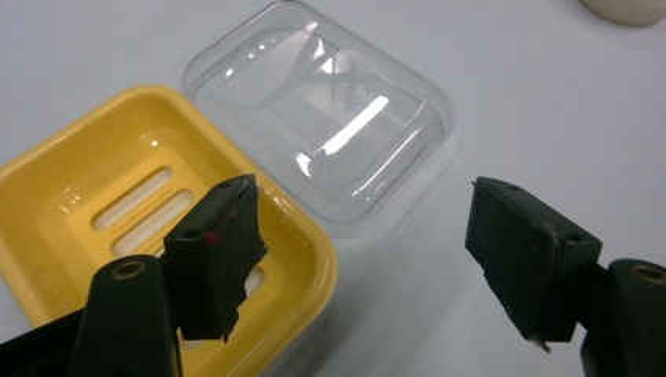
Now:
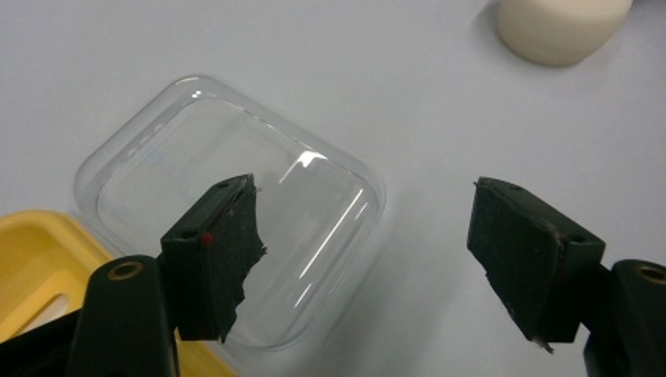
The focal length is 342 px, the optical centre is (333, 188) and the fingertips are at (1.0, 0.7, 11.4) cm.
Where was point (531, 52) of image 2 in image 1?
[609, 8]
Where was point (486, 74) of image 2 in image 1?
[560, 28]
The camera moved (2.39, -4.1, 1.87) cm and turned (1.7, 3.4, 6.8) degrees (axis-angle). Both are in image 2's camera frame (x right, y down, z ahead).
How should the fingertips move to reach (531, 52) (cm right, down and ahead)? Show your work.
Match in image 1: (609, 8)
Lens distortion: small
With the camera's turn undone = (609, 8) rotated by (-1.7, -3.4, -6.8) degrees = (552, 0)
Shift in y = 0 - 52 = -52 px
Pixels from centre = 0 - 188 = -188 px
Depth = (focal length * move down - pixels from centre * move ahead) / shift = (342 * (-4.1) - (-188) * 1.87) / (-52) = (-1402.2 - (-351.56)) / (-52) = -1050.64 / (-52) = 20.2 cm
Right of the camera = (x - centre x) * depth / focal length = (531 - 333) * 20.2 / 342 = 11.7 cm
Down from the camera = (y - centre y) * depth / focal length = (52 - 188) * 20.2 / 342 = -8.0 cm
Offset = (right, down, depth) - fingertips = (11.7, -8.0, 20.2) - (1.0, 0.7, 11.4) = (10.7, -8.7, 8.8) cm
Is that point where the fingertips would close? no
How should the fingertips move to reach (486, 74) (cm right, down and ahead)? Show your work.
Match in image 1: (560, 28)
Lens distortion: small
With the camera's turn undone = (560, 28) rotated by (-1.7, -3.4, -6.8) degrees = (510, 22)
Shift in y = 22 - 74 = -52 px
Pixels from centre = 22 - 188 = -166 px
Depth = (focal length * move down - pixels from centre * move ahead) / shift = (342 * (-4.1) - (-166) * 1.87) / (-52) = (-1402.2 - (-310.42)) / (-52) = -1091.78 / (-52) = 21.0 cm
Right of the camera = (x - centre x) * depth / focal length = (486 - 333) * 21.0 / 342 = 9.4 cm
Down from the camera = (y - centre y) * depth / focal length = (74 - 188) * 21.0 / 342 = -7.0 cm
Offset = (right, down, depth) - fingertips = (9.4, -7.0, 21.0) - (1.0, 0.7, 11.4) = (8.4, -7.7, 9.6) cm
Is that point where the fingertips would close? no
